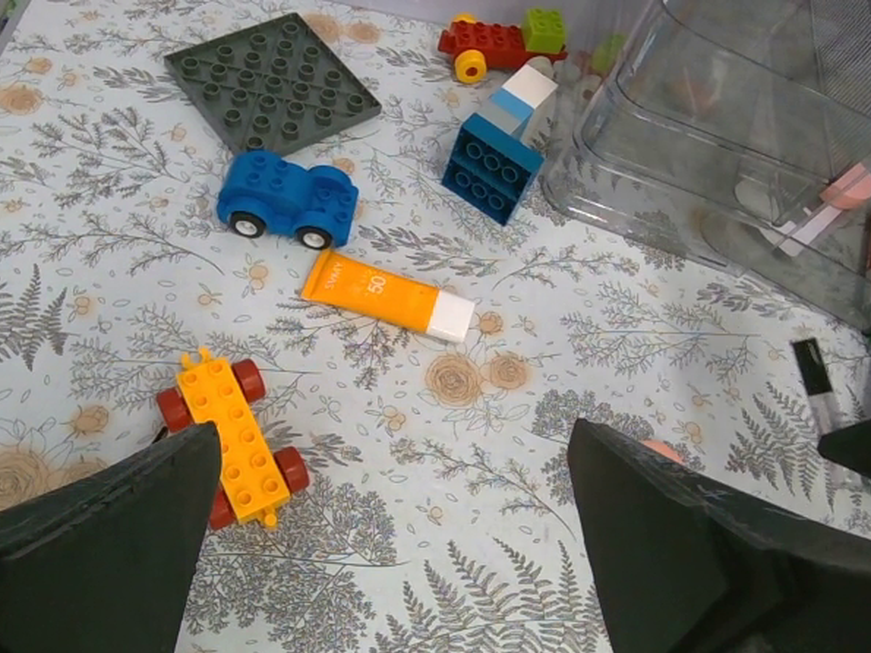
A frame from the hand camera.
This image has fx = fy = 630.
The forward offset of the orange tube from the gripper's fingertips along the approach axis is 23.7cm.
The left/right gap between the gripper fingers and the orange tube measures 3.1cm left.
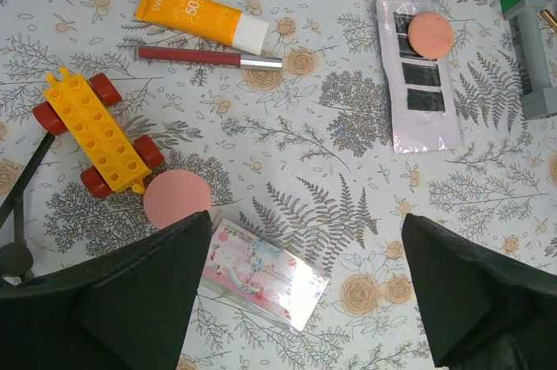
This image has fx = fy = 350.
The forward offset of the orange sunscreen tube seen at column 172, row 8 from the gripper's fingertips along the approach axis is 23.8cm.
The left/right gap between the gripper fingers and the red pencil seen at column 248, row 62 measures 5.7cm left.
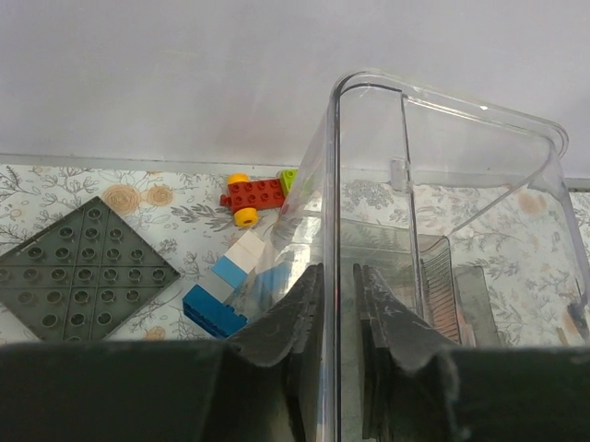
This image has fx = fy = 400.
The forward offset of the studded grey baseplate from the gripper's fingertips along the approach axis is 13.7cm.
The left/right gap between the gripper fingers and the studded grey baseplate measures 26.9cm left.
